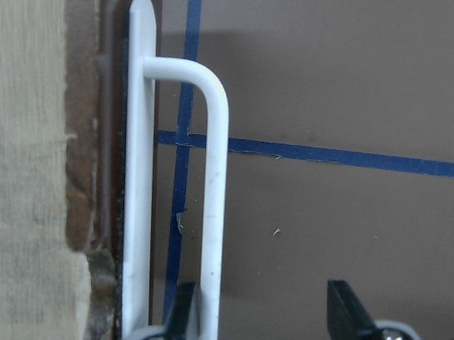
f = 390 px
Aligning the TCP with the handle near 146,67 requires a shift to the left.
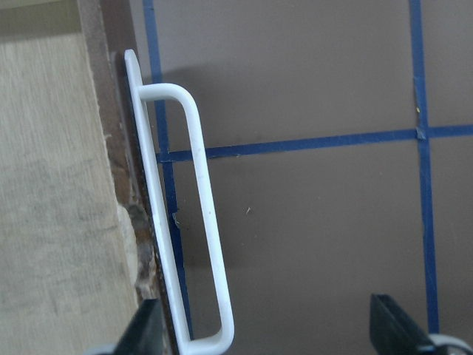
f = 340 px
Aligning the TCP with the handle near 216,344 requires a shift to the left.
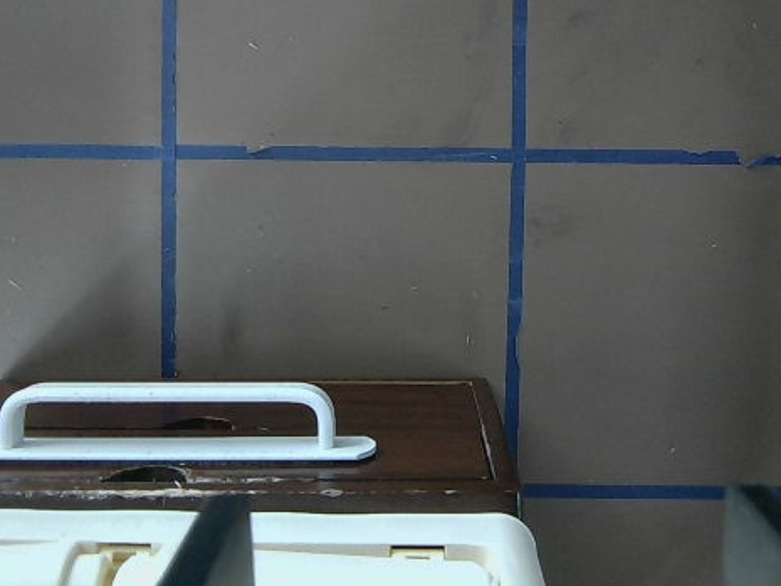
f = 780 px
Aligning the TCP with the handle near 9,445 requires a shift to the left.
